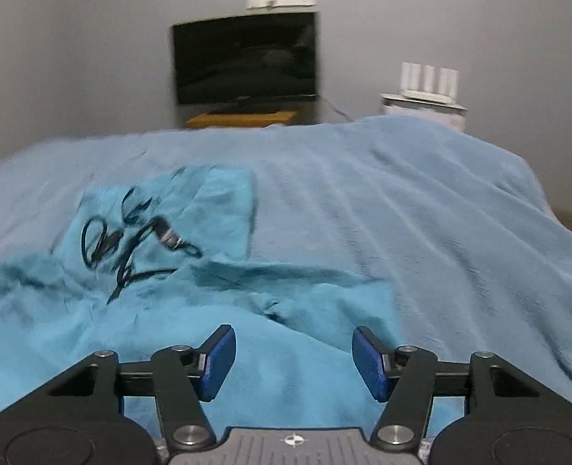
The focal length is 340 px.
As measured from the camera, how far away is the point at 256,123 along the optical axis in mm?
1505

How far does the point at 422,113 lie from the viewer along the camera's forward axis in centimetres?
143.1

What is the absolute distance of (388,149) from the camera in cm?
62.6

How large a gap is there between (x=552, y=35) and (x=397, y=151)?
65.77 inches

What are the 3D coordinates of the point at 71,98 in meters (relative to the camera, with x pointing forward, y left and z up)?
(1.871, 1.423, 0.908)

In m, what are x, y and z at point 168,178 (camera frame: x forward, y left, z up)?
(0.483, 0.171, 0.080)

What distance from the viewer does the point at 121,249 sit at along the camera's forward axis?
39.2 centimetres

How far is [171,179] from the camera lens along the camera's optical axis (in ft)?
1.541

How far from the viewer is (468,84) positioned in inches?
58.32

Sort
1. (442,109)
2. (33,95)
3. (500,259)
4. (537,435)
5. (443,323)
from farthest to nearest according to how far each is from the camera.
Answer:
(33,95), (442,109), (500,259), (443,323), (537,435)

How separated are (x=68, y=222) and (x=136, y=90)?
1.632 metres

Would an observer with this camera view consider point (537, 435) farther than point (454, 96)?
No

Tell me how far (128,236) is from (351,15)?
1.594 metres

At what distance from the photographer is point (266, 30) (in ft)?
4.728

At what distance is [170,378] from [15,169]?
1.164 meters

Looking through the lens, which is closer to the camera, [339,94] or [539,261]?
[539,261]

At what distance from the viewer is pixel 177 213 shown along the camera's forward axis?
0.432 metres

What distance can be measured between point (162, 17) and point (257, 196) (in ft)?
5.625

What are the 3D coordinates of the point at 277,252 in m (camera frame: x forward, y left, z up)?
(0.389, 0.010, -0.022)

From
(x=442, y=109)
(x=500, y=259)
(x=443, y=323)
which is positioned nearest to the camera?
(x=443, y=323)

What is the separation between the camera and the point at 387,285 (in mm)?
303

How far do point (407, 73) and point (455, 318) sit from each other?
160.1 centimetres

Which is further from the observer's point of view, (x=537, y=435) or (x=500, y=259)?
(x=500, y=259)
